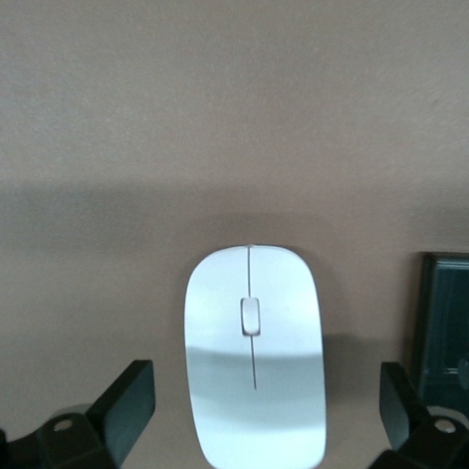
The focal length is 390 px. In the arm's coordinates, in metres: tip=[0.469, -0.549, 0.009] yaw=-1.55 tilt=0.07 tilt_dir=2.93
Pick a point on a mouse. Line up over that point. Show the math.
Mouse: pixel (256, 356)
Spot straight below the gripper: (267, 389)
Offset right in the image ≈ -0.004 m
Offset up in the image ≈ 0.018 m
Image right, in the arm's axes = (cos(yaw), sin(yaw)) = (cos(-1.55), sin(-1.55)) = (0.021, -1.000)
Image up, in the arm's axes = (-sin(yaw), cos(yaw)) = (1.000, 0.021)
Move = offset right × image right + offset up × image up = -0.004 × (0.021, -1.000) + 0.018 × (1.000, 0.021) = (0.018, 0.004) m
Goal = tip + move = (0.469, -0.549) + (0.018, 0.004) = (0.487, -0.545) m
Length of the move = √(0.018² + 0.004²) = 0.018 m
Lined up already (within 0.02 m)? 0.018 < 0.02, so yes
